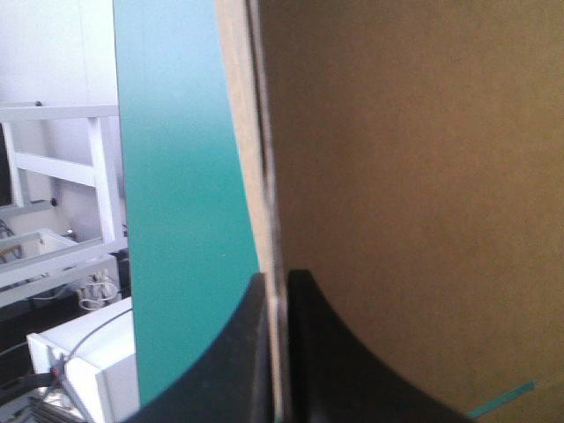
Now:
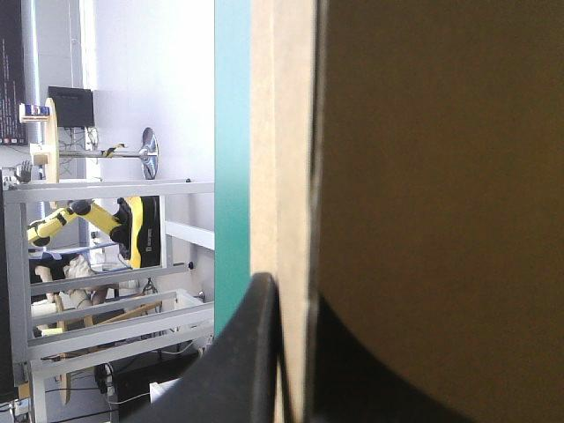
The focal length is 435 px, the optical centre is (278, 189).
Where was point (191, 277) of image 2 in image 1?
[56, 215]
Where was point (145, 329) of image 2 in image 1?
[10, 276]
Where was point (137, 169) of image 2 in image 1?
out of view
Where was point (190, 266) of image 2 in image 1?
[53, 203]
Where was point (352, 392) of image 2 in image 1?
on the gripper
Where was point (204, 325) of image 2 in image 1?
[81, 266]
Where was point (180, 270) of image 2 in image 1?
[40, 208]
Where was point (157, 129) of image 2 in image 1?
out of view
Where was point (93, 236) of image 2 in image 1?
out of view
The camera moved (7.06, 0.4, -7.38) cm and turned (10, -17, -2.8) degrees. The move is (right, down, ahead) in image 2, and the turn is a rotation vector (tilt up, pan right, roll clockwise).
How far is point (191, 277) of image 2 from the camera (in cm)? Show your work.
Same point in image 1: (56, 215)
Lens distortion: small
With the camera's turn undone = (56, 215) rotated by (-10, 17, 2.8) degrees = (195, 280)
Disparity in x = 195 - 191 = 4 px, too small to triangulate
Estimated depth ≈ 365.8 cm
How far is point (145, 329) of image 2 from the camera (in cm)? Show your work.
Same point in image 1: (10, 276)
Lens distortion: small
With the camera's turn undone = (10, 276) rotated by (-10, 17, 2.8) degrees = (152, 333)
Disparity in x = 152 - 145 = 7 px, too small to triangulate
Estimated depth ≈ 258.5 cm
